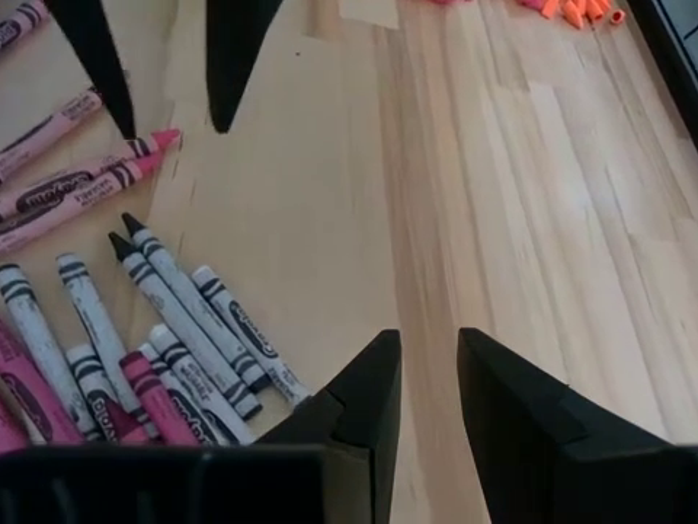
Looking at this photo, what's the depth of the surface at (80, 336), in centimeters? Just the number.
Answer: 18
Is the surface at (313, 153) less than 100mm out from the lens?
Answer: nope
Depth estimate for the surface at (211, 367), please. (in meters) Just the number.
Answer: 0.18
